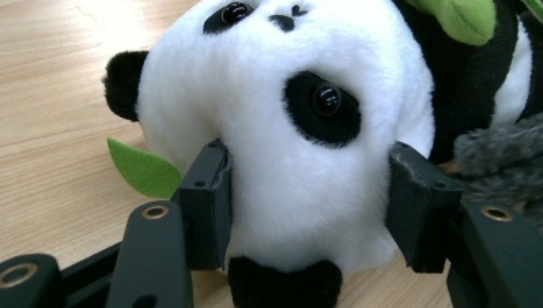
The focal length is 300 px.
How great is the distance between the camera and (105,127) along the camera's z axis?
175 mm

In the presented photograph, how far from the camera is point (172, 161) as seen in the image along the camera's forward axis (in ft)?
0.389

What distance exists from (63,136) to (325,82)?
15.6 cm

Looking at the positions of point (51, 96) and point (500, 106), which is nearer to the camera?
point (500, 106)

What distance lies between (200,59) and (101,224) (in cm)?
9.6

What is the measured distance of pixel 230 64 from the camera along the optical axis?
9.6 centimetres

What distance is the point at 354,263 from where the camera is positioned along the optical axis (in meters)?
0.094

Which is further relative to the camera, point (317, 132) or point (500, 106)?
point (500, 106)

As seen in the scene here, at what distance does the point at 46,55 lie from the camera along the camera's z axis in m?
0.198

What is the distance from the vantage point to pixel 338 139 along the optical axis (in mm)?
84

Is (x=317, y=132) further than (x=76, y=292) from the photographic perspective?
Yes

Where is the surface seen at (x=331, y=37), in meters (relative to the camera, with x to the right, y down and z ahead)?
(0.019, -0.037, 0.094)

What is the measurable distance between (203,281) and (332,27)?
4.73 inches

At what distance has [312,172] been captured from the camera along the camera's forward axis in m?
0.095

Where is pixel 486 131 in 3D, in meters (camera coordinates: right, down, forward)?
(0.092, -0.010, 0.124)

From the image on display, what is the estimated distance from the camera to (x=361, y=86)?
0.084 m

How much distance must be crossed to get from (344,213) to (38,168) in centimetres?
15.5
